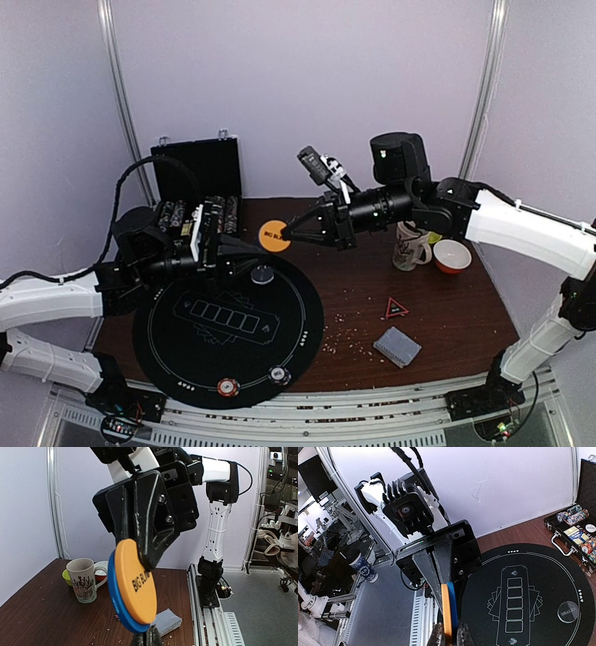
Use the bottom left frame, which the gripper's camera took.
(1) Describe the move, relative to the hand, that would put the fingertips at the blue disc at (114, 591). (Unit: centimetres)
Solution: 1.4 cm to the left, 4.2 cm up and 0.9 cm back, gripper frame.
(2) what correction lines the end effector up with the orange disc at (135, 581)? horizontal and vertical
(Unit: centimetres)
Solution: Shift 0.6 cm to the left and 3.9 cm up.
